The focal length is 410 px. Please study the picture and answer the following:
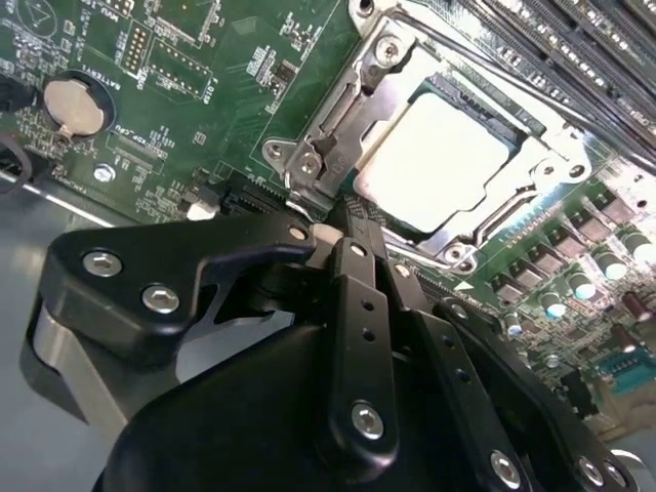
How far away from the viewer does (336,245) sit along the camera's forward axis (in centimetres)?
11.9

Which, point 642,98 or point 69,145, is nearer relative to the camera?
point 642,98

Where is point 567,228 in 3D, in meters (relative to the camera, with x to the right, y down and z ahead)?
(0.096, -0.006, 0.160)

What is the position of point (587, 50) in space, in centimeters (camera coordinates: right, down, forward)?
(7.8, -5.8, 12.0)

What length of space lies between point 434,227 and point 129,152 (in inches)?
4.71

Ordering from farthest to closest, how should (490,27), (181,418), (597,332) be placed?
(597,332), (490,27), (181,418)

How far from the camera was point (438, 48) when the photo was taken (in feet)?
0.40

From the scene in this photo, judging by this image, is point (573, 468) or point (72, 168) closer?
point (573, 468)

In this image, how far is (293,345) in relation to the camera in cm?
7.9

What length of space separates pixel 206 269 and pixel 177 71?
0.276 ft

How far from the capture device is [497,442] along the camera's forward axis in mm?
70

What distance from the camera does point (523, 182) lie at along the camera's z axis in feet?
0.48

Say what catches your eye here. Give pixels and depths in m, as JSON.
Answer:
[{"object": "silver cpu cover", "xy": [343, 114], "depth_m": 0.133}, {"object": "coin battery", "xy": [75, 106], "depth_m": 0.138}]

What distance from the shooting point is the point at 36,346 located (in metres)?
0.07

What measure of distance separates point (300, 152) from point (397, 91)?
0.127 ft

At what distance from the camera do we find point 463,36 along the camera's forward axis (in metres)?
0.12

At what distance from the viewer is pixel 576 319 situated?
191mm
